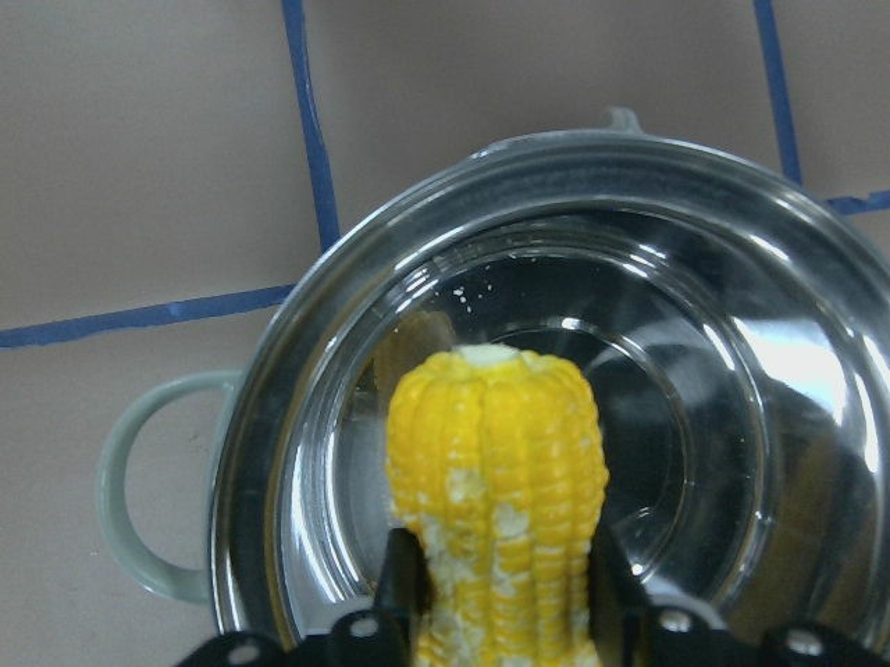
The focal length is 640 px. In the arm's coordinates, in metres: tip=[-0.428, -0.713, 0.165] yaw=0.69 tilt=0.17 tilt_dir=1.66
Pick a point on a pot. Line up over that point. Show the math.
Pot: pixel (263, 446)
Where the gripper would land: (498, 567)
Offset right in the picture ≈ -0.065 m
Offset up in the picture ≈ 0.026 m
Picture right, in the arm's axes = (cos(yaw), sin(yaw)) = (cos(0.69), sin(0.69)) = (0.771, 0.637)
Picture up, in the arm's axes = (-sin(yaw), cos(yaw)) = (-0.637, 0.771)
Move = offset right * picture right + offset up * picture up = -0.065 * (0.771, 0.637) + 0.026 * (-0.637, 0.771) = (-0.067, -0.021) m
New position = tip + move = (-0.428, -0.713) + (-0.067, -0.021) = (-0.495, -0.734) m
Distance to move = sqrt((-0.067)^2 + (-0.021)^2) = 0.070 m
Lined up before moving (within 0.02 m)? 0.070 >= 0.02, so no
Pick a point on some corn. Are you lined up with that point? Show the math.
Corn: pixel (494, 485)
Where the gripper would land: (498, 567)
Offset right in the picture ≈ -0.004 m
Offset up in the picture ≈ 0.024 m
Picture right, in the arm's axes = (cos(yaw), sin(yaw)) = (cos(0.69), sin(0.69)) = (0.771, 0.637)
Picture up, in the arm's axes = (-sin(yaw), cos(yaw)) = (-0.637, 0.771)
Move = offset right * picture right + offset up * picture up = -0.004 * (0.771, 0.637) + 0.024 * (-0.637, 0.771) = (-0.018, 0.016) m
New position = tip + move = (-0.428, -0.713) + (-0.018, 0.016) = (-0.446, -0.697) m
Distance to move = sqrt((-0.018)^2 + 0.016^2) = 0.024 m
Lined up (within 0.02 m)? 0.024 >= 0.02, so no
